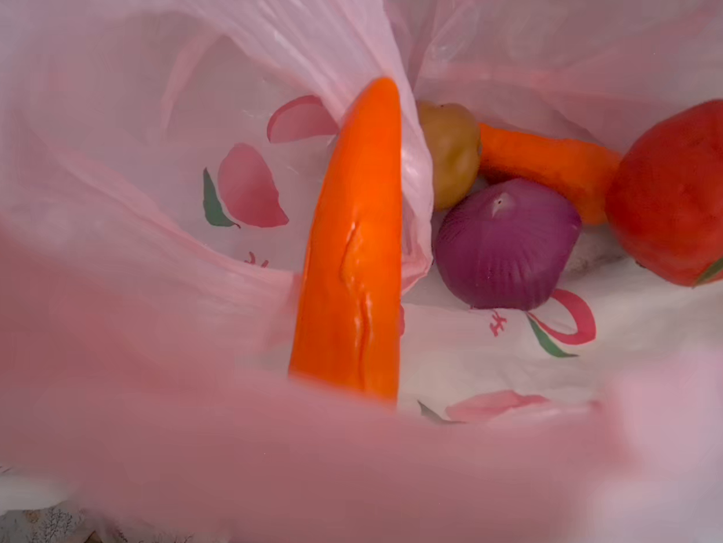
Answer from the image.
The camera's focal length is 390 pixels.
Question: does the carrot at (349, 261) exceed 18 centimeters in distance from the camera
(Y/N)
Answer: N

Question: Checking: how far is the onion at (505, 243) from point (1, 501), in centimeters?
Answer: 30.2 centimeters

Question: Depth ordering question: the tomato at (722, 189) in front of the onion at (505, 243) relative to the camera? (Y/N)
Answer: Y

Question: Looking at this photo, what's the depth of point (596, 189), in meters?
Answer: 0.206 meters

